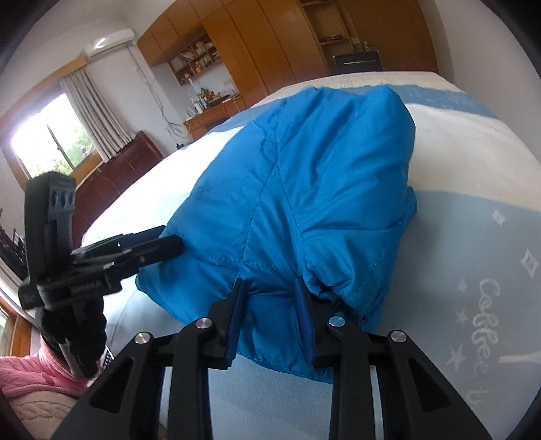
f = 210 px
- How far from the point at column 254, row 326 is the point at column 388, row 181 (inches)? Roughly is fine.
- 4 in
- How far from the point at column 186, row 267 is the point at column 227, row 101 (inches)? Roughly is fine.
- 106 in
- How far from the point at column 120, row 123 is the point at column 194, row 234 (inches)? Roughly is fine.
- 108 in
- camera-to-point at column 120, row 123 minus camera-to-point at column 194, row 234 (inches)? Roughly is fine.
- 63 in
- Let me know the depth of the point at column 186, row 267. Use inches. Roughly is fine.
- 6 in
- How far back is the point at column 200, row 120 relative to the point at column 254, row 326, as seen by the camera (inches)? Roughly is fine.
- 96 in
- Say whether the point at column 227, row 101 is located less than 40 in from the camera that shot this.
- no
- In this picture, how far from the camera is the point at column 388, row 181 (inches)? Roughly is fine.
- 4 in
